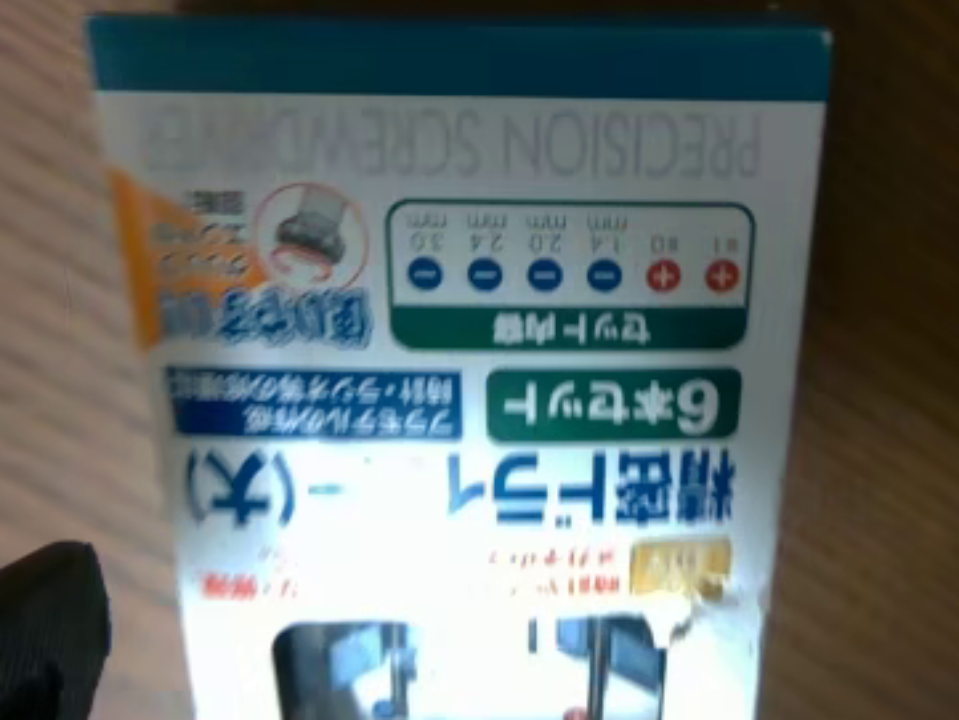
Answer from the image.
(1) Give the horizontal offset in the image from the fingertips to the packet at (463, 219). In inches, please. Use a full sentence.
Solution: The left-right offset of the packet at (463, 219) with respect to the end effector is 0.4 in left.
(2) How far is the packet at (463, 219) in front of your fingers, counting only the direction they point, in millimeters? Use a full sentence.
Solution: Measured along the approach axis, the fingertips are short of the packet at (463, 219) by 13 mm.
